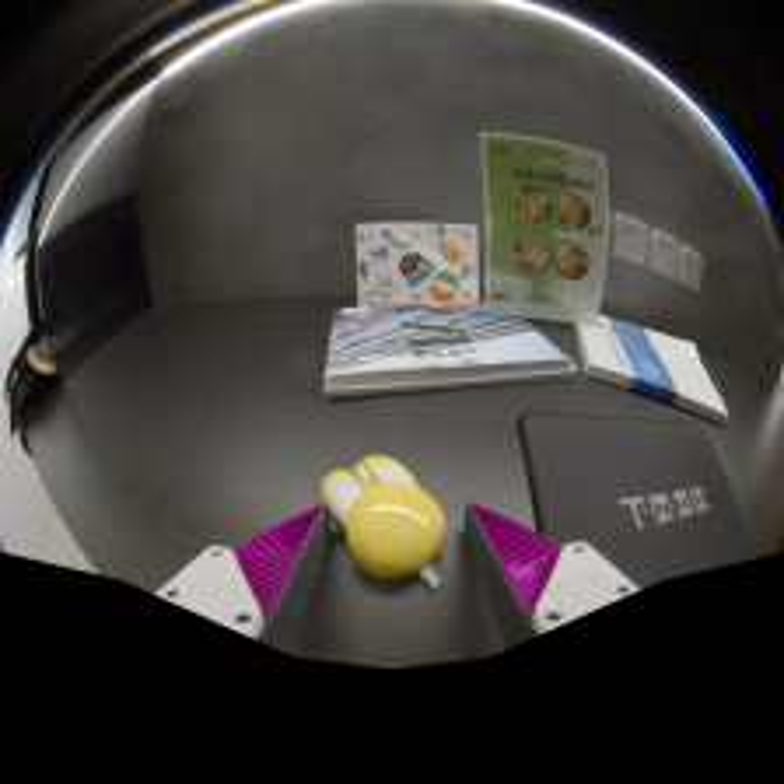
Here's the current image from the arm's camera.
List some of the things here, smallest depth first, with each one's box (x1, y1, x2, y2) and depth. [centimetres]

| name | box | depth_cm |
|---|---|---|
| yellow rabbit-shaped mouse | [322, 455, 448, 588] | 14.8 |
| green menu sign | [480, 133, 609, 318] | 35.9 |
| white book | [326, 304, 578, 399] | 38.3 |
| white patterned card | [357, 220, 480, 304] | 49.8 |

